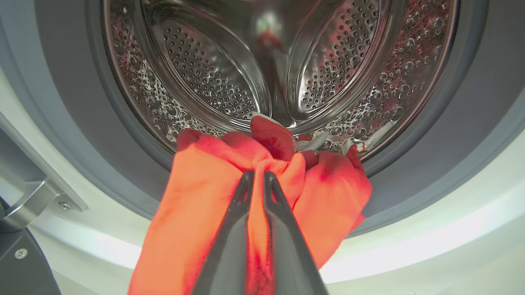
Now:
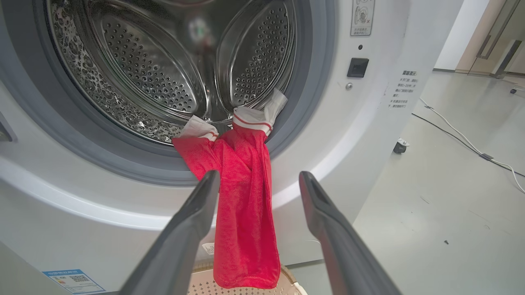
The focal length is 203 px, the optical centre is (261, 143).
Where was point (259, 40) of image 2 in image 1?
[339, 33]
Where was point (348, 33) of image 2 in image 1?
out of view
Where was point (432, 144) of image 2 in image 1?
out of view
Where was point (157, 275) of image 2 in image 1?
on the gripper
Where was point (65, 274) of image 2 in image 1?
out of view
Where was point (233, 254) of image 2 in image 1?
out of view
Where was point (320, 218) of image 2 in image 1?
on the gripper
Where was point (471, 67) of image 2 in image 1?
out of view
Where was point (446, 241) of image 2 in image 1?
out of view
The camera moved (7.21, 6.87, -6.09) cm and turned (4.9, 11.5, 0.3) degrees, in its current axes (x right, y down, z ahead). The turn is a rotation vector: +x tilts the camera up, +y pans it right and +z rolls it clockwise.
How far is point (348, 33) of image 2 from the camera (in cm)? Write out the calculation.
Match in image 1: out of view, so can't triangulate
Depth by eye: about 19.6 cm
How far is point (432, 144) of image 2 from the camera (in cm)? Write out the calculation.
Match in image 1: out of view, so can't triangulate
Depth by eye: about 97.7 cm
